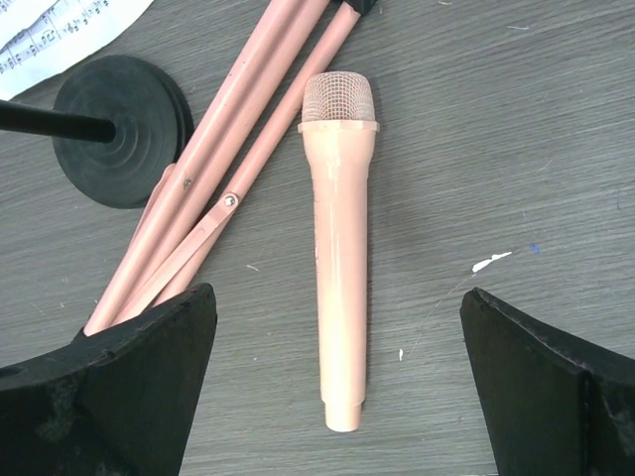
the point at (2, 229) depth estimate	38.2 centimetres
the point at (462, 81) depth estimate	26.7 centimetres
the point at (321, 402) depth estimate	31.8 centimetres
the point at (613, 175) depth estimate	24.8 centimetres
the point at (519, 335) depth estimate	9.6 centimetres
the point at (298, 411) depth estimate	32.5 centimetres
